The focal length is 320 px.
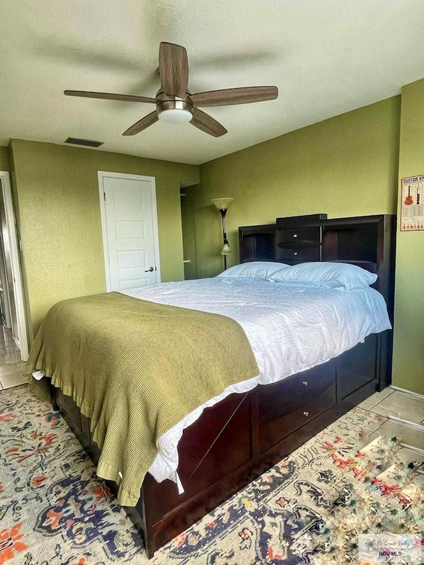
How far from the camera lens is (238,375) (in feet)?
5.27

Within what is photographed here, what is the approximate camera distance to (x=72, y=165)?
378 cm

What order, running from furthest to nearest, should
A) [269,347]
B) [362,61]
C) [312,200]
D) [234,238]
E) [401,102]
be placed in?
[234,238] → [312,200] → [401,102] → [362,61] → [269,347]

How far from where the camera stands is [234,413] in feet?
5.58

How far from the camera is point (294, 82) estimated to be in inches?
95.9

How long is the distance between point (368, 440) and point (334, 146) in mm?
2626

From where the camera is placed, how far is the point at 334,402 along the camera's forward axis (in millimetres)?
2350

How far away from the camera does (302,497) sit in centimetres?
168

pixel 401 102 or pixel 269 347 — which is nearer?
pixel 269 347

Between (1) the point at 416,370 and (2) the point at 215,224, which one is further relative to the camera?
(2) the point at 215,224

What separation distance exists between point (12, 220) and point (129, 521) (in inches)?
137

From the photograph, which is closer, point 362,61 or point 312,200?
point 362,61

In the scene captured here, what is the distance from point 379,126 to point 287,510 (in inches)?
119

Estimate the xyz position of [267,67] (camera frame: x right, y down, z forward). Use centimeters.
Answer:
(39, -148, 221)

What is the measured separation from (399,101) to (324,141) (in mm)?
721

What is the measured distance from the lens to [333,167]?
3.23 metres

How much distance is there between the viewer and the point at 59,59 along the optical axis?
200 centimetres

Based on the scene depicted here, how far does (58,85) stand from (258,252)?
8.83 feet

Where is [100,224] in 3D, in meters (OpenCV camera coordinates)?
(-1.40, -0.73, 4.04)

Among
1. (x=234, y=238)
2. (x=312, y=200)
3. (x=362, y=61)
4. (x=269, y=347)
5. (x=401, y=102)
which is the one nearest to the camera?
(x=269, y=347)

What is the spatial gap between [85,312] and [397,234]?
2.56 metres

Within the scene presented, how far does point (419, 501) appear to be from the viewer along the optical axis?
1.64 m

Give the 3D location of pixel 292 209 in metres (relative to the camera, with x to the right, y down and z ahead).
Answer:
(0.92, -0.83, 3.68)
